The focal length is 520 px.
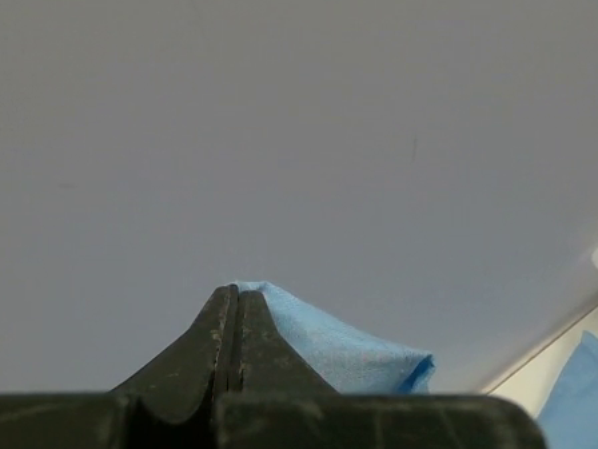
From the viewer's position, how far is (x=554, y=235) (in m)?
0.547

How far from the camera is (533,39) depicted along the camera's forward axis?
1.262 feet

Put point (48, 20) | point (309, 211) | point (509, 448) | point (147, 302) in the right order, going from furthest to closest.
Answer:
1. point (309, 211)
2. point (147, 302)
3. point (48, 20)
4. point (509, 448)

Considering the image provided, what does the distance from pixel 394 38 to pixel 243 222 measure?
0.134 metres

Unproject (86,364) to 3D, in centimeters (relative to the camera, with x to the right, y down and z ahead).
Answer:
(-10.5, 6.9, 24.8)

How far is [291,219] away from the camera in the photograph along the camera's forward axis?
0.989ft

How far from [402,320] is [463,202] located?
4.07 inches

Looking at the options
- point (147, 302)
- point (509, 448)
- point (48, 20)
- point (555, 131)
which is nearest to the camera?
point (509, 448)

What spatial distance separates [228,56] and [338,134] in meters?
0.086

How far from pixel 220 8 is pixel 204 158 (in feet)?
0.219

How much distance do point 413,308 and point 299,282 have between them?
13.8cm

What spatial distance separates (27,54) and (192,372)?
0.155m

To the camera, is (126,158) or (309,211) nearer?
(126,158)

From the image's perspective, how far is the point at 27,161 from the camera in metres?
0.197

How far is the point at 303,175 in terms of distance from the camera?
0.966 feet

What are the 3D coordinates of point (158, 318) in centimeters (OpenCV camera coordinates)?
(-7.4, 4.9, 26.6)

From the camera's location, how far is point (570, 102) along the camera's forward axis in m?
0.454

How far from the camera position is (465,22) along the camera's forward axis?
0.333 m

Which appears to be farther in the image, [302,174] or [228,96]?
[302,174]

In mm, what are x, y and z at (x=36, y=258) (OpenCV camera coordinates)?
(-111, 14, 213)

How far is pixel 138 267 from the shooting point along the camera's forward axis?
0.247m

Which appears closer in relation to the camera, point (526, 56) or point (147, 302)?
point (147, 302)

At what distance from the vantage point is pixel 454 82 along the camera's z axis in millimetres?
347
